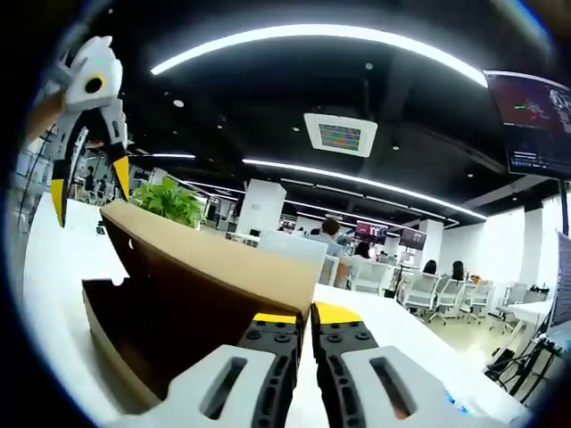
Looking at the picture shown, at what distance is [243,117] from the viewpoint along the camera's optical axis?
2.71 metres

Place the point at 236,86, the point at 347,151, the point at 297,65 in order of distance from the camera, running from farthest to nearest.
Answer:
1. the point at 347,151
2. the point at 236,86
3. the point at 297,65

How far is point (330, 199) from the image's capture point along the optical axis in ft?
15.45

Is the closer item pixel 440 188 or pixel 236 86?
pixel 236 86

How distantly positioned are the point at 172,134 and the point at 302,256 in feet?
14.14

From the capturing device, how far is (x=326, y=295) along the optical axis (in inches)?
31.91

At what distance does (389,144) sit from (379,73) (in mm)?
1300

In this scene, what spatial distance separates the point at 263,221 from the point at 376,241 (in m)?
2.65

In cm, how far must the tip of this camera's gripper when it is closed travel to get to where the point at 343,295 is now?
82.4

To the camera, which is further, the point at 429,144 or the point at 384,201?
the point at 384,201

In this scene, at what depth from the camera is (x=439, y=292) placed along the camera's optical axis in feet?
7.79

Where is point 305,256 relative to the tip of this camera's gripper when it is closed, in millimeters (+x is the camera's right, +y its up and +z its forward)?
(33, -196, 1069)

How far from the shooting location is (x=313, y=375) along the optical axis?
0.798 feet

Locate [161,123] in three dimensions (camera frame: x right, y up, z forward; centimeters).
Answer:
(-303.1, 208.2, 295.5)

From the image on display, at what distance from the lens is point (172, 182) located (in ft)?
2.17

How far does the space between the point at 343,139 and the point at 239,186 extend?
10.022 feet

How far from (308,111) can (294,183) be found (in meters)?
2.48

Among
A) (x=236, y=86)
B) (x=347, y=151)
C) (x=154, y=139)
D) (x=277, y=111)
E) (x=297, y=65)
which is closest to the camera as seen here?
(x=297, y=65)

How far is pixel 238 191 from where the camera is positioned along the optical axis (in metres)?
4.63

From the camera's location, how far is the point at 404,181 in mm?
3444

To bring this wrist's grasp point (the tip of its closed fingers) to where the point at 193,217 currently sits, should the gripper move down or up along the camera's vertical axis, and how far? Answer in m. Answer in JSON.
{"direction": "up", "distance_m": 0.056}

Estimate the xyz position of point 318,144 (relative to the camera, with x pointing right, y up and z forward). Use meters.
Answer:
(0.319, 1.198, 2.943)

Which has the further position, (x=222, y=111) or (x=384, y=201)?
(x=384, y=201)

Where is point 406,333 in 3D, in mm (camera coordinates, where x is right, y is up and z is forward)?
(355, -382, 459)

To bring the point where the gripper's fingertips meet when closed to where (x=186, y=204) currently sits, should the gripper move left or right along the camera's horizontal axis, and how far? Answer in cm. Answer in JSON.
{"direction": "left", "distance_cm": 49.7}

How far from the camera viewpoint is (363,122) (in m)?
2.07

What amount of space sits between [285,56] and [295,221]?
362.8cm
